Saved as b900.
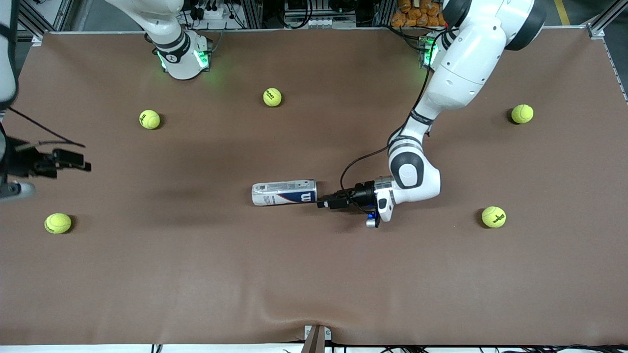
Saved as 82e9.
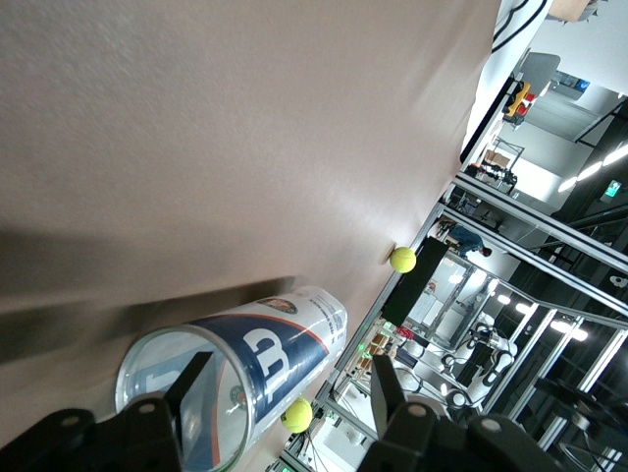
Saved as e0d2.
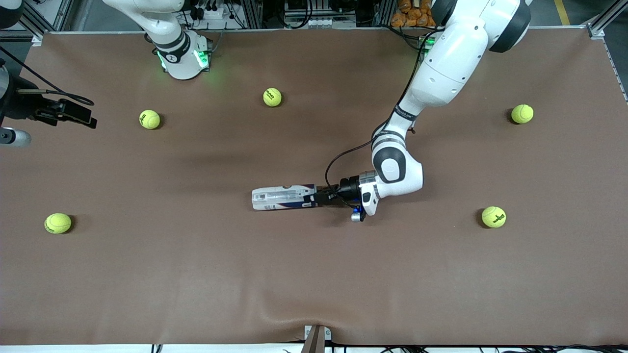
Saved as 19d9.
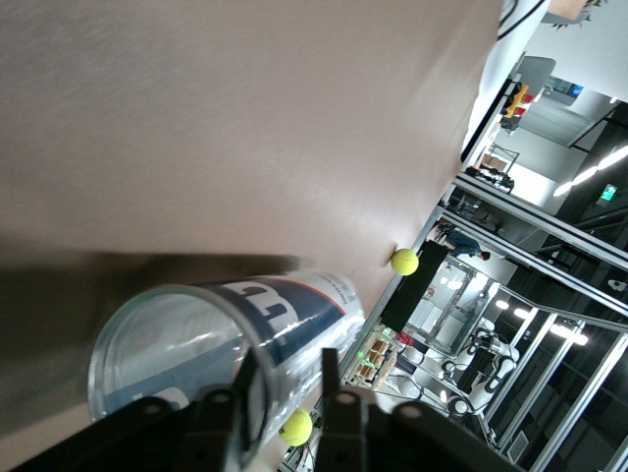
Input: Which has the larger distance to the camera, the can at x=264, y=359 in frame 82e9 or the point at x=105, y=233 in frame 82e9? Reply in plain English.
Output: The more distant is the can at x=264, y=359 in frame 82e9.
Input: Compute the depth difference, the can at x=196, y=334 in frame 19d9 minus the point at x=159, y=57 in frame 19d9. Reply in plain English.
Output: Depth difference is 8.5 centimetres.
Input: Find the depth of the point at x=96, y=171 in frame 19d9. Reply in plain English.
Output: I'd estimate 10.8 centimetres.
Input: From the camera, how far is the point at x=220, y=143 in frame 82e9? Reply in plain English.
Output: It's roughly 16.2 centimetres from the lens.
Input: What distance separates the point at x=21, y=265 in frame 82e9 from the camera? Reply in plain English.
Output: Depth: 11.2 centimetres.
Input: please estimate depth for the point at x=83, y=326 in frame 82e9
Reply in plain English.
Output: Looks like 14.9 centimetres.
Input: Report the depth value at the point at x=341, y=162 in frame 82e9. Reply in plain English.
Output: Roughly 30.6 centimetres.
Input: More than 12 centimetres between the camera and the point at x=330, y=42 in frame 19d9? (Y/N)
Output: Y
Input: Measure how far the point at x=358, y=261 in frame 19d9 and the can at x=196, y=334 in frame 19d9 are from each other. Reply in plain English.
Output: Around 42.5 centimetres.
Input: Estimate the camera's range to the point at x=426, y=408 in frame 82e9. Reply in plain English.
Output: Around 11.2 centimetres.
